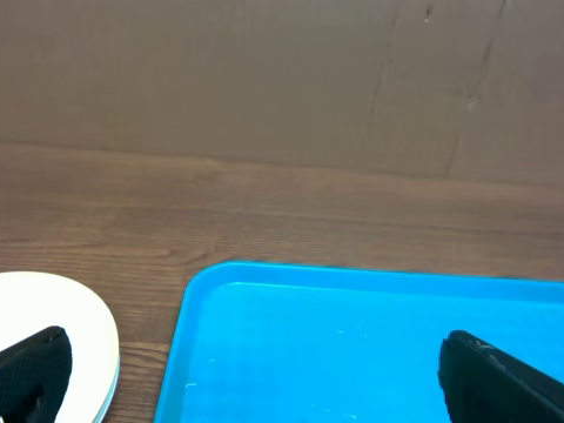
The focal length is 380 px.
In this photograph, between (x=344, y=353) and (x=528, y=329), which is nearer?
(x=344, y=353)

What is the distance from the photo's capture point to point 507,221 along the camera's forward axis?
1.745 ft

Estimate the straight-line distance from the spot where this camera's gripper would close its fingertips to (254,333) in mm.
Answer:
224

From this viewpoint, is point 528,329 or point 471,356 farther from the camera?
point 528,329

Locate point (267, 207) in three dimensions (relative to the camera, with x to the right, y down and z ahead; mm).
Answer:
(-20, -5, 492)

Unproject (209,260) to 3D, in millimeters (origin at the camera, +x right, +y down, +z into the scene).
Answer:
(-74, 50, 387)

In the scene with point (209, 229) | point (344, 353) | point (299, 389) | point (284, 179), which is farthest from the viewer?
point (284, 179)

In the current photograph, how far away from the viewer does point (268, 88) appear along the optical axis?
0.569 metres

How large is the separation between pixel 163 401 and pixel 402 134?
0.521 meters

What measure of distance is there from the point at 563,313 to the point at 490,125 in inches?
13.19

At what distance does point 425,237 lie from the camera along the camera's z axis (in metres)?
0.472

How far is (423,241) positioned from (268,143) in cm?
27.9

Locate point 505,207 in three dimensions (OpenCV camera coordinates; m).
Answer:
(0.323, -0.006, 0.572)

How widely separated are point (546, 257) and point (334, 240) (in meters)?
0.251

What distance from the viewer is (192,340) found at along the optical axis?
0.954 feet

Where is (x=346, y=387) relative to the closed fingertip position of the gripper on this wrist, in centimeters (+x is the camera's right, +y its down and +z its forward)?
(5.3, 9.2, 18.1)

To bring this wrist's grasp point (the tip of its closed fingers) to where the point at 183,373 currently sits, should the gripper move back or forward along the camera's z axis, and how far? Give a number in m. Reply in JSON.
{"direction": "forward", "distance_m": 0.168}

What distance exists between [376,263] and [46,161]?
0.481 metres

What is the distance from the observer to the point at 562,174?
65.9 cm

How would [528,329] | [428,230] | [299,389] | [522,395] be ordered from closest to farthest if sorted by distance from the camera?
[522,395]
[299,389]
[528,329]
[428,230]

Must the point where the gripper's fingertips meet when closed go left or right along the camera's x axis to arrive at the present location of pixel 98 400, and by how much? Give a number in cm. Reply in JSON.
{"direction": "left", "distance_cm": 10.7}

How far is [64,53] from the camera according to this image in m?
0.529

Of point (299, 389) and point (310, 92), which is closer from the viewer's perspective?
point (299, 389)

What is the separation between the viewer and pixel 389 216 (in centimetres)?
50.9

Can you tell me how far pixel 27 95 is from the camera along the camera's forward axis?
1.820 ft

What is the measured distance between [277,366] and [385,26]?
473 mm

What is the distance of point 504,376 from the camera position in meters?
0.075
